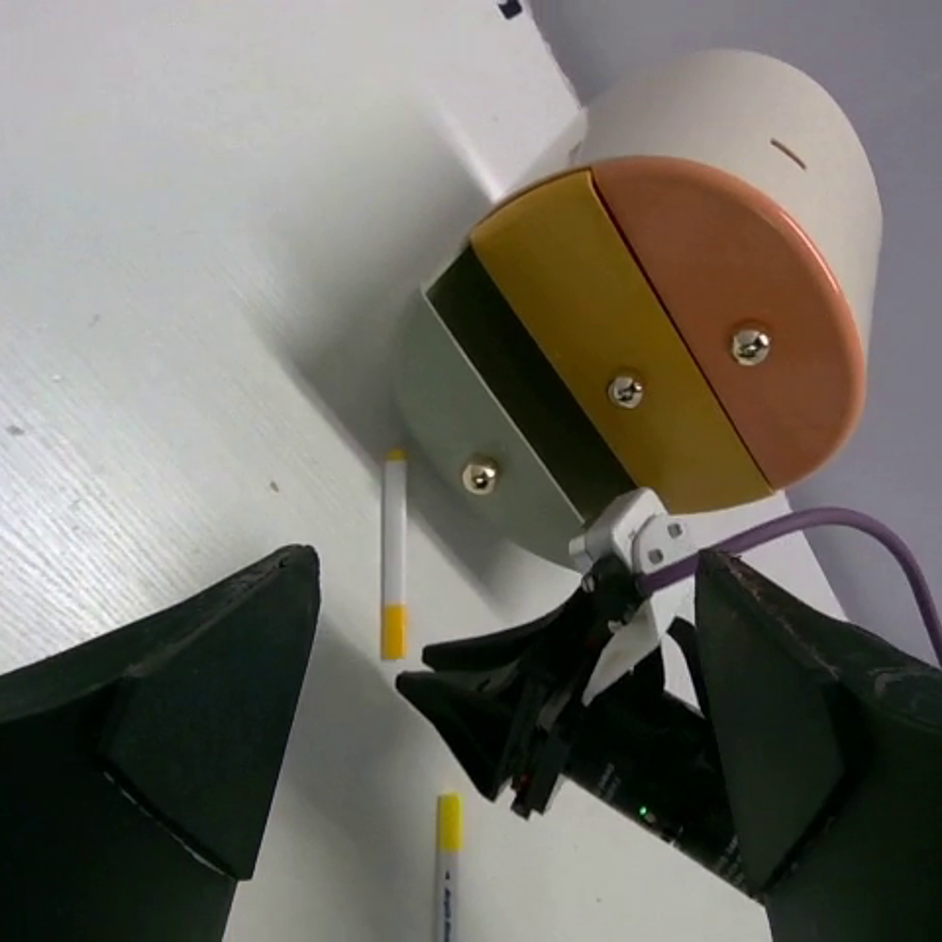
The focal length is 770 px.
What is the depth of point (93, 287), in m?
0.355
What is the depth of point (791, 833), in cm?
9.3
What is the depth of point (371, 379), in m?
0.469
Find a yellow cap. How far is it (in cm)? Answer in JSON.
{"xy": [452, 805], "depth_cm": 45.3}
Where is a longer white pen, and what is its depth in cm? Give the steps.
Position in the image: (395, 515)
Opposite edges: (394, 452), (394, 660)
Size in the image = 660 - 452 = 208 px
True size ≈ 12.2 cm
Distance = focal length * true size / size in the image = 770 * 12.2 / 208 = 45.2 cm
